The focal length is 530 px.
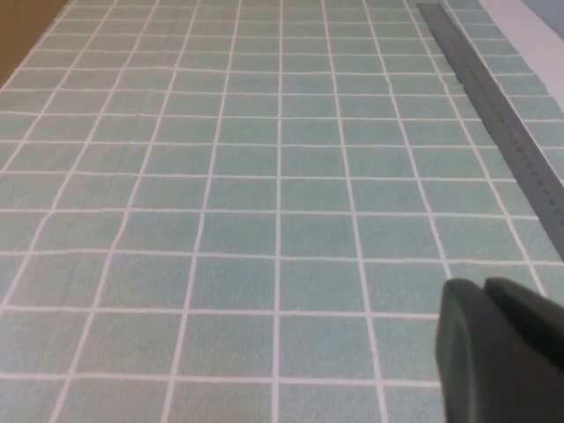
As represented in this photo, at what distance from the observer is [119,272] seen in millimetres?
299

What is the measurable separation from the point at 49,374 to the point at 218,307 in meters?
0.085

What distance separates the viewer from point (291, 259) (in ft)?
1.012

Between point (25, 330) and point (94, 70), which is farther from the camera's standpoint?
point (94, 70)

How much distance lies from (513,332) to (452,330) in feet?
0.078

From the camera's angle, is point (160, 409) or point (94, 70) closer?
point (160, 409)

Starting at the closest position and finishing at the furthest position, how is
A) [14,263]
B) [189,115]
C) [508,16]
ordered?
[14,263]
[189,115]
[508,16]

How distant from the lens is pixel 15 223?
330mm

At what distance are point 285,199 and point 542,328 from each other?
0.875 feet

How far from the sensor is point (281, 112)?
0.438 m

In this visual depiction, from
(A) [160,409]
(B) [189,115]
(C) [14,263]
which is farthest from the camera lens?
(B) [189,115]

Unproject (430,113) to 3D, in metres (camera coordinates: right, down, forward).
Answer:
(0.127, -0.086, 0.438)

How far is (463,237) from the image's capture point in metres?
0.325

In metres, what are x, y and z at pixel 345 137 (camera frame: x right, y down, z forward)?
(0.054, -0.061, 0.410)

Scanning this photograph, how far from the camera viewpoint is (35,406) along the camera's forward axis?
237 mm

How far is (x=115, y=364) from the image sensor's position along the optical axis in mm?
254

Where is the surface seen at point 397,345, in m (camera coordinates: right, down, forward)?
(0.060, 0.063, 0.264)

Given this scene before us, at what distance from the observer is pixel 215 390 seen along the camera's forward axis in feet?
0.800

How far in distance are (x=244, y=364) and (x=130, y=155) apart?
0.649 feet

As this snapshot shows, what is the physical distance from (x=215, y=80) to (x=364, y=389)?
32.4 centimetres

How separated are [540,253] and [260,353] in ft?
0.586

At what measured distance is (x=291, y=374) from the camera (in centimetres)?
25.1

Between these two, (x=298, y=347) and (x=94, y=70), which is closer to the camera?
(x=298, y=347)
